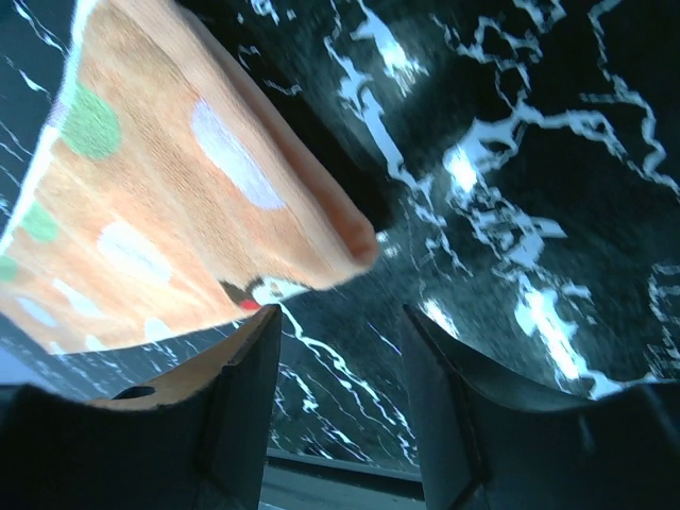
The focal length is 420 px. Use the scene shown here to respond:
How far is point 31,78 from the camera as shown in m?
0.18

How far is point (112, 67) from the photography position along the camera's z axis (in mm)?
137

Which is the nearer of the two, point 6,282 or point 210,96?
point 210,96

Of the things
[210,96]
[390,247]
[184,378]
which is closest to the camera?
[184,378]

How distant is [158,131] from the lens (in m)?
0.15

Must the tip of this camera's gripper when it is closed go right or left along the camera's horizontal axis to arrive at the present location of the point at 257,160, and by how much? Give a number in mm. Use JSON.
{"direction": "left", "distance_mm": 26}

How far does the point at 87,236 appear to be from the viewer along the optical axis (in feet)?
0.81

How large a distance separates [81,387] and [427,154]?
0.68 metres

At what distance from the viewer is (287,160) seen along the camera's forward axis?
0.13 meters

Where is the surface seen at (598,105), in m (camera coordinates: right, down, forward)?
(0.060, -0.036, 0.097)

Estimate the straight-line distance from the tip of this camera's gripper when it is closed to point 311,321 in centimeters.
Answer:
7.0

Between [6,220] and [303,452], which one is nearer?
[6,220]

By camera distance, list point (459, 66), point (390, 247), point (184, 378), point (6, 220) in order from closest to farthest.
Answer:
1. point (184, 378)
2. point (459, 66)
3. point (390, 247)
4. point (6, 220)

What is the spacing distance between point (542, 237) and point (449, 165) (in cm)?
3.6

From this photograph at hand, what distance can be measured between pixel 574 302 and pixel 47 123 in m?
0.24

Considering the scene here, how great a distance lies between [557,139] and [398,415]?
0.19 metres

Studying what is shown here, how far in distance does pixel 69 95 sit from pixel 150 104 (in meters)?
0.04

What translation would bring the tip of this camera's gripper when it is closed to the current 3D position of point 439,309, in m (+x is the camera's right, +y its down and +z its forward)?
(0.040, 0.001, 0.019)

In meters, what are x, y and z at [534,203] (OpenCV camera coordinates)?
(0.056, -0.016, 0.121)

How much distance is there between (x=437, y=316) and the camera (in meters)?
0.17

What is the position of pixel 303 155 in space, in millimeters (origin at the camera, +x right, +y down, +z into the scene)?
(-13, -34, 136)

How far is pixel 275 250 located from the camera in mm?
160

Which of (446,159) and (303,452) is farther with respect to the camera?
(303,452)

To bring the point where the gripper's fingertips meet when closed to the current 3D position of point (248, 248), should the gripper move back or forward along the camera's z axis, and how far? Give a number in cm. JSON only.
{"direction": "forward", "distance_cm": 2.3}

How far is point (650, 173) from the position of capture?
102 millimetres

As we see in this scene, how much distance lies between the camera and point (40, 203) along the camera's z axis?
243mm

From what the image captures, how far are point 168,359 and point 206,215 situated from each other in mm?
229
